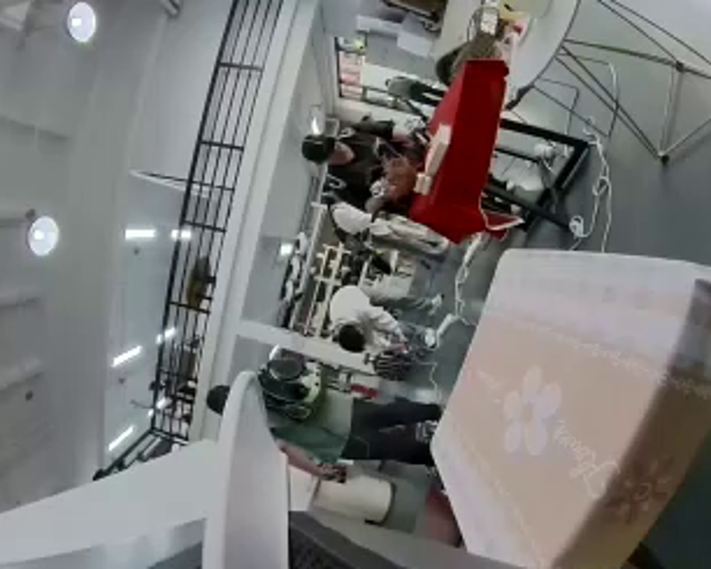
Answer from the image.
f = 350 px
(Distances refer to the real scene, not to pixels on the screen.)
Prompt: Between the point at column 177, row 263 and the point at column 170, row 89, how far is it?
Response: 229.9cm or so.

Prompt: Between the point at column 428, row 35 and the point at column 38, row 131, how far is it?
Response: 467.1cm or so.

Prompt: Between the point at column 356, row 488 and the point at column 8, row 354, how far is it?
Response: 465.5cm or so.

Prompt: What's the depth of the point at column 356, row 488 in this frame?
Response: I'd estimate 246.7cm.

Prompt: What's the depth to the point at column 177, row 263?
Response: I'd estimate 435.5cm.

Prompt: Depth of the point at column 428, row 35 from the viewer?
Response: It's 374.4cm away.

